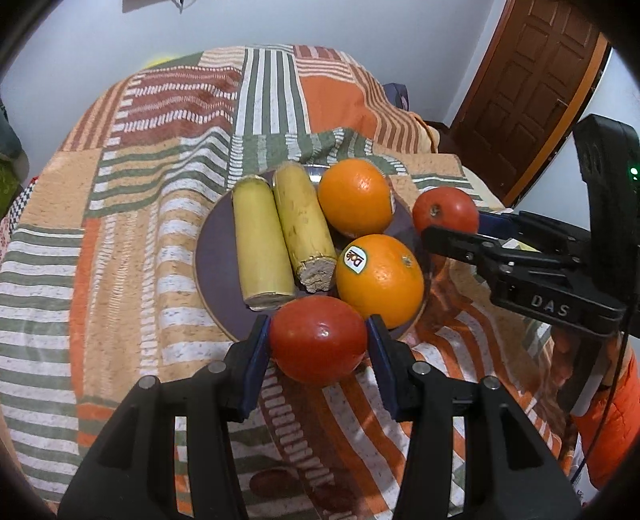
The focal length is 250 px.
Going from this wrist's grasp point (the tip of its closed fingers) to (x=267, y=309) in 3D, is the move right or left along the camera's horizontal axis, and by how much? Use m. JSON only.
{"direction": "left", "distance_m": 0.037}

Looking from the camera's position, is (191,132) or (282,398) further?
(191,132)

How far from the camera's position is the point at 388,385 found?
0.239 feet

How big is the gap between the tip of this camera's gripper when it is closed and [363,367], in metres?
0.051

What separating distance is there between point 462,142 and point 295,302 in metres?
2.271

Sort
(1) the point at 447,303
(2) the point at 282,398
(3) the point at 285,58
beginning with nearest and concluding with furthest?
(2) the point at 282,398
(1) the point at 447,303
(3) the point at 285,58

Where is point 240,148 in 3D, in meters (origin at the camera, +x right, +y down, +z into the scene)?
(-0.099, -0.136, 0.272)

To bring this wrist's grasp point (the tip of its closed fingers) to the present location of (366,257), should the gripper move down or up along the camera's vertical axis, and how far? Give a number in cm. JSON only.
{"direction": "up", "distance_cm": 3.5}

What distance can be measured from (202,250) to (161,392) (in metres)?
0.132

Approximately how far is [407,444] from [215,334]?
15.1 cm

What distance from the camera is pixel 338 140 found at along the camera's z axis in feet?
0.966

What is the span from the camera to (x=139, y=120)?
227mm

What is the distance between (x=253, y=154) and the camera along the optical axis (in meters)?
0.272

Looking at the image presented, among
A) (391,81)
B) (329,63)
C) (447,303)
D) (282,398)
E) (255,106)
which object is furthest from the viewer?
(391,81)

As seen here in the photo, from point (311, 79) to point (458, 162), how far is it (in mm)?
296

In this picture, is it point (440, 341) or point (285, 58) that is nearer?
point (440, 341)

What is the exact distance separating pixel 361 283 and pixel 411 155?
25.2 cm

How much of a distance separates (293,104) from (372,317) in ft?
1.125

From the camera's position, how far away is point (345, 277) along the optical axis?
14.7 cm

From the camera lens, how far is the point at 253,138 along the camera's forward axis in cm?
28.4

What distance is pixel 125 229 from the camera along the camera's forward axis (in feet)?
0.627

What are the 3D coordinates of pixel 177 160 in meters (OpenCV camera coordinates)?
(-0.161, -0.111, 0.228)

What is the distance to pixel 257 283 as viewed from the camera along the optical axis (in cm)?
15.3

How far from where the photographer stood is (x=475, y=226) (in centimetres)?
14.7

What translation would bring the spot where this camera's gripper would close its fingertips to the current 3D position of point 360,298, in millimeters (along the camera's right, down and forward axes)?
(24, -12, 11)

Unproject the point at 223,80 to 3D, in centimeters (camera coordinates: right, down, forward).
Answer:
(-15.6, -28.7, 29.6)

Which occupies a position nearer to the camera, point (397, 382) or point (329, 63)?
point (397, 382)
